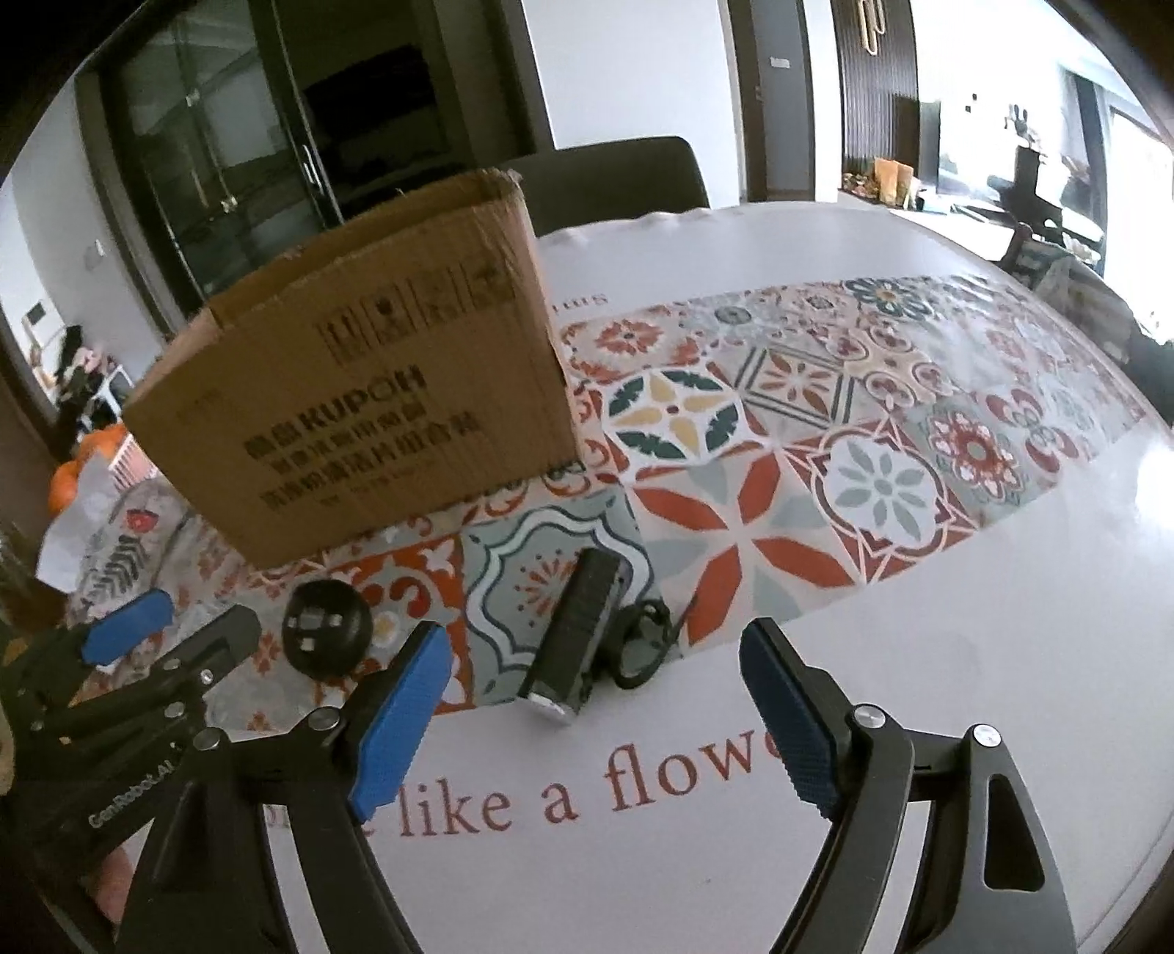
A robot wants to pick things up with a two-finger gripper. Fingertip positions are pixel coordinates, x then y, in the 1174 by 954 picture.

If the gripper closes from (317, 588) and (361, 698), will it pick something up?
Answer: No

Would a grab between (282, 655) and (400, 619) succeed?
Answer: Yes

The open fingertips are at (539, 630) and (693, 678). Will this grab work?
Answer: Yes

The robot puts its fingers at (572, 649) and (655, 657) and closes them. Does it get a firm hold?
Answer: No

